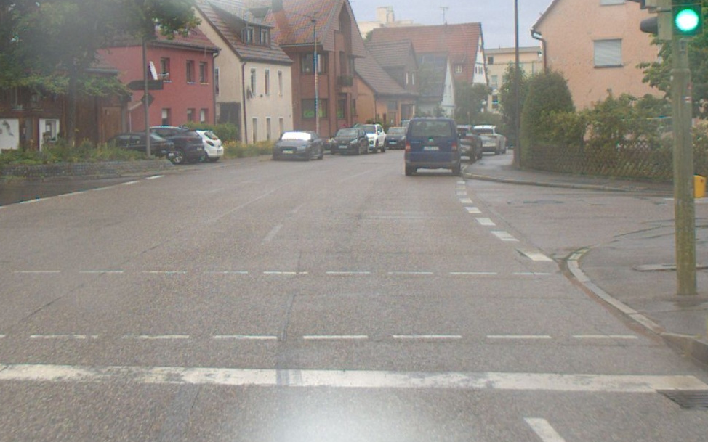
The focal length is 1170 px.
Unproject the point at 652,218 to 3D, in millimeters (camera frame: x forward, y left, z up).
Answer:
(22559, -5621, 70)

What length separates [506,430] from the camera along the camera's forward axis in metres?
6.41

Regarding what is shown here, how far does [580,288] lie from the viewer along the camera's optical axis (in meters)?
12.3

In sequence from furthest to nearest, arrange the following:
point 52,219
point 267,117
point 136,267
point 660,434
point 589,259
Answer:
1. point 267,117
2. point 52,219
3. point 589,259
4. point 136,267
5. point 660,434

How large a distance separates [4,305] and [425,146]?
99.7 ft

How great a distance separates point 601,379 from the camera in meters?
7.70

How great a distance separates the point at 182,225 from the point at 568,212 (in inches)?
322

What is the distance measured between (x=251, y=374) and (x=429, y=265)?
21.5 feet

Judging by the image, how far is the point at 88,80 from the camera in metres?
48.5

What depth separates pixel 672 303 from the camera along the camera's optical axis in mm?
10718

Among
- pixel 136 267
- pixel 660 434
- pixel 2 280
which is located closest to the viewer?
pixel 660 434

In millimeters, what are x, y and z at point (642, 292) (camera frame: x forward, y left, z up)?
(11699, -2804, -657)

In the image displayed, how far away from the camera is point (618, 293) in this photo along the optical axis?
11.6m

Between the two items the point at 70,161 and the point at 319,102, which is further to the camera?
the point at 319,102

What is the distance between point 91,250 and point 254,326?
21.1 feet

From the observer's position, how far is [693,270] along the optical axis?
43.3 feet

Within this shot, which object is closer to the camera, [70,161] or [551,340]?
[551,340]

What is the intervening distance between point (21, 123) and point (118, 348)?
37.7 meters

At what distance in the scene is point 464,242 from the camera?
17.3m

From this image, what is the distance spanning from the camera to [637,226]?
20.8 meters

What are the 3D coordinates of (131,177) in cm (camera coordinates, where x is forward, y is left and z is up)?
(3737, 713, 132)

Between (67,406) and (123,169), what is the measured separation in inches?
1266
